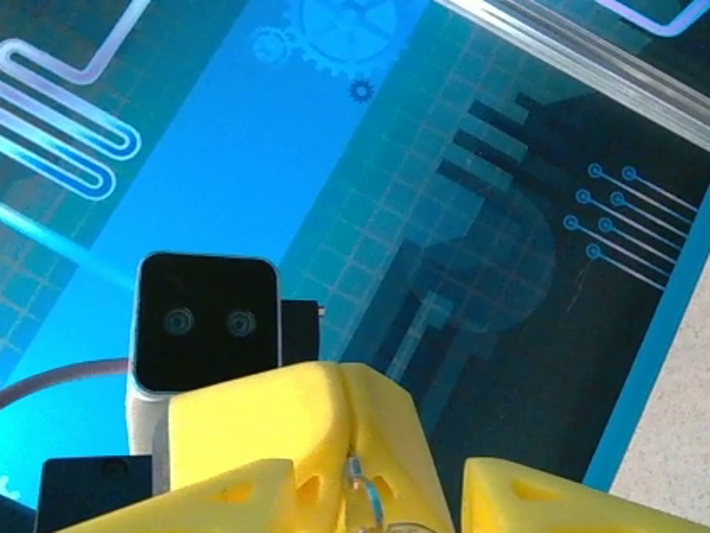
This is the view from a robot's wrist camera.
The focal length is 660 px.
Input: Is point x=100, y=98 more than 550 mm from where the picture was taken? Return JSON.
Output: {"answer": true}
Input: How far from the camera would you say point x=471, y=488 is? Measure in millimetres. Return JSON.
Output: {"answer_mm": 88}
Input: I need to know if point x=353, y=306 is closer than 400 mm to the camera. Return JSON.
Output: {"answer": false}
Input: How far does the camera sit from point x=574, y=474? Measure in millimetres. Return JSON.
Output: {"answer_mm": 740}
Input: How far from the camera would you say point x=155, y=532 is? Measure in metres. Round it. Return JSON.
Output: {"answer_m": 0.07}
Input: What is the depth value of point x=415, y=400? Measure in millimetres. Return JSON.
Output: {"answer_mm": 740}
